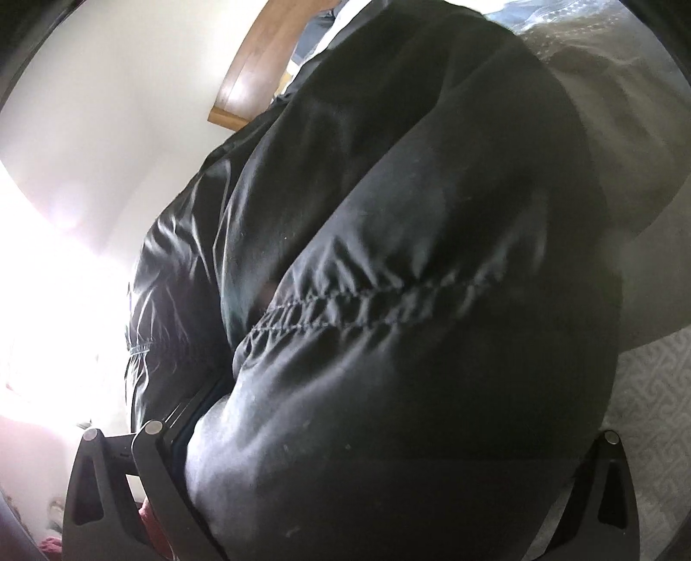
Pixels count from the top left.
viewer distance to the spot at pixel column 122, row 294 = 1.11 m
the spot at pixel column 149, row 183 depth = 1.32 m
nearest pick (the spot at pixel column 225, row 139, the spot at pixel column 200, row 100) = the spot at pixel column 200, row 100
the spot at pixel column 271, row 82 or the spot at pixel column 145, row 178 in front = the spot at pixel column 271, row 82
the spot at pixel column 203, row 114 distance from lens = 1.27 m
